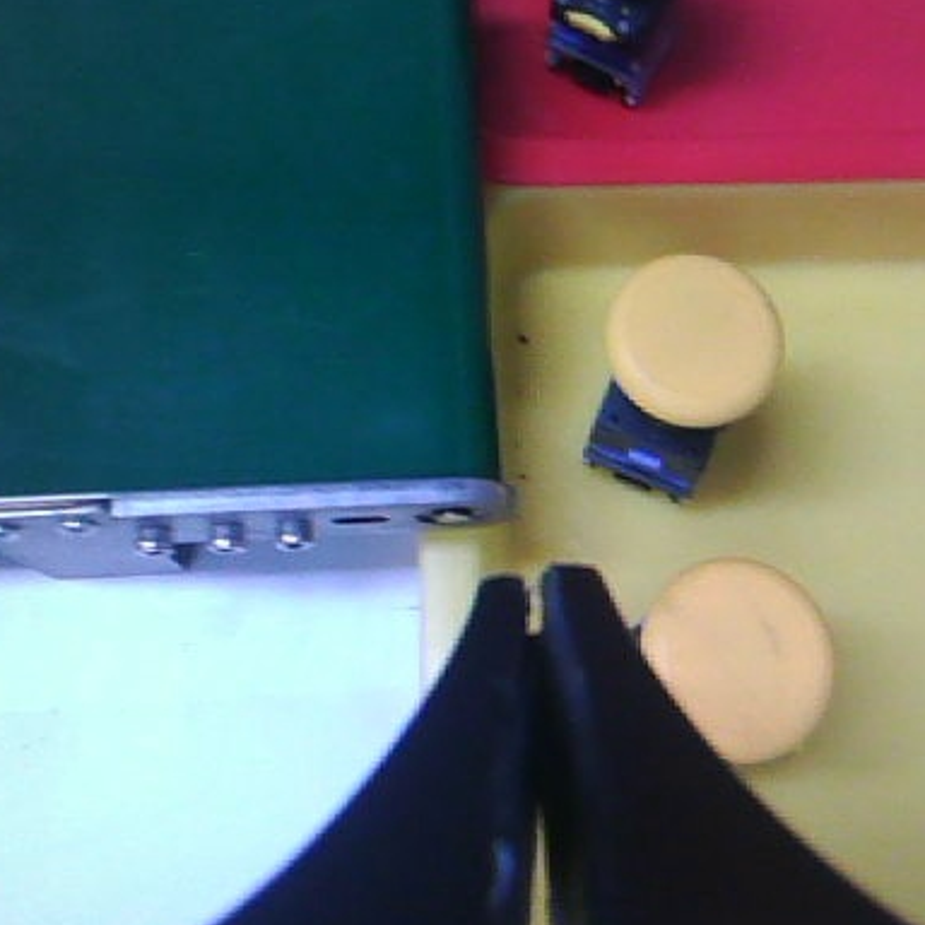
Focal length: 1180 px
the yellow cap near <697, 340> grip opening (centimeters) = 3.6
